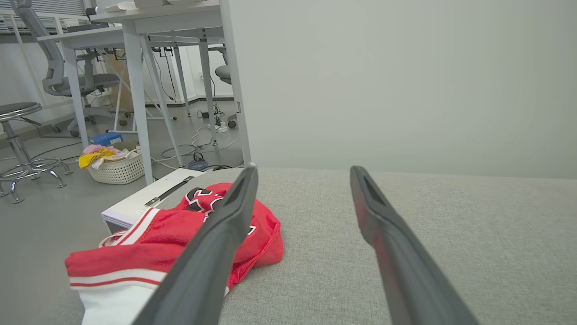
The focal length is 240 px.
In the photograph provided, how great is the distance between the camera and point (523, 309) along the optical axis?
8.09 inches

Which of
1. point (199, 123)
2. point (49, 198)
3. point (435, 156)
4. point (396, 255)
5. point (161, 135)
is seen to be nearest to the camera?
point (396, 255)

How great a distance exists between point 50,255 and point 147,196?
0.478 meters

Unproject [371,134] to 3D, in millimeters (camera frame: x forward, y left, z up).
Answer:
(677, -245, 83)

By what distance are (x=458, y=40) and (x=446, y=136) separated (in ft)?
0.798

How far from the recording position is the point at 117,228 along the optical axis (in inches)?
29.45

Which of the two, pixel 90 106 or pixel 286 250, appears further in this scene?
pixel 90 106

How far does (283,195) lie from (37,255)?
1.103 m

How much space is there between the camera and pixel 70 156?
70.64 inches

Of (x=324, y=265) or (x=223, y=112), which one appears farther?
(x=223, y=112)

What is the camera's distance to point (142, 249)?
250 millimetres

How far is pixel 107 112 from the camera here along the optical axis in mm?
2305

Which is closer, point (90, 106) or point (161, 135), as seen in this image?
point (161, 135)

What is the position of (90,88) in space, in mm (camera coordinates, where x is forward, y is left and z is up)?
(2085, 1803, 674)

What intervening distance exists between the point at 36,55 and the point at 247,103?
113.90 inches

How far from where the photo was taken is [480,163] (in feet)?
2.088

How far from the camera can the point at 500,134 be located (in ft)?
1.932

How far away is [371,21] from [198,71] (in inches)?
116.62

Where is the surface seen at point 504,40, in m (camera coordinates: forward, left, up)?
(0.496, -0.493, 0.280)

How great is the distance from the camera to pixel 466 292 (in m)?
0.227

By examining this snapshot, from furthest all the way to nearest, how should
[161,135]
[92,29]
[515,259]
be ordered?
[161,135], [92,29], [515,259]

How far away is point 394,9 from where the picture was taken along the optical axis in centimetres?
52.5

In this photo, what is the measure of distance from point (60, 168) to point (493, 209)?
88.92 inches
